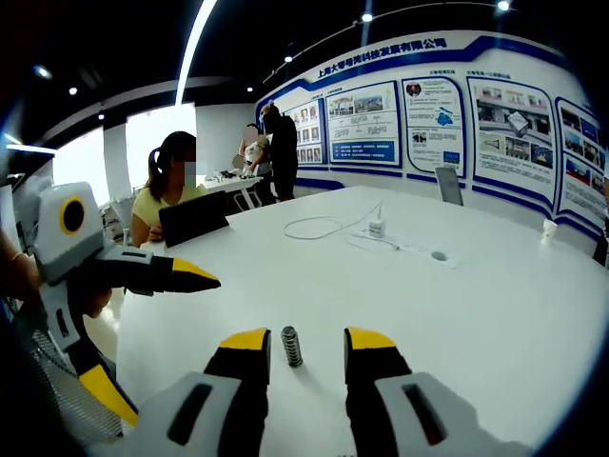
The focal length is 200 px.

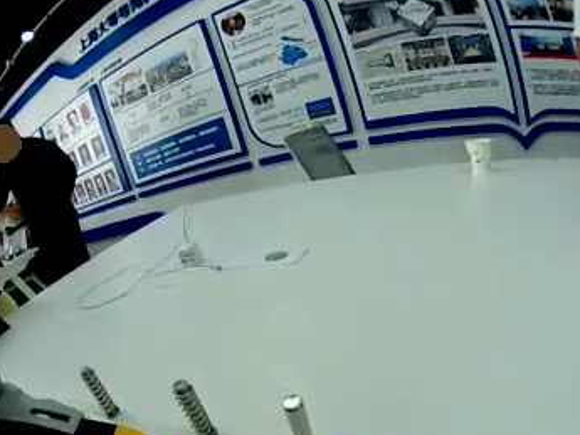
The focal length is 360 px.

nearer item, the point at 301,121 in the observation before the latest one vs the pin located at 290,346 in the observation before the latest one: the pin located at 290,346 in the observation before the latest one
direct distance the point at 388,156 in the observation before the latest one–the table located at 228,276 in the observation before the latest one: 2.29 m
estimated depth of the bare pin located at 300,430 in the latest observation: 0.18 m
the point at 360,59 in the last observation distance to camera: 1.98 m
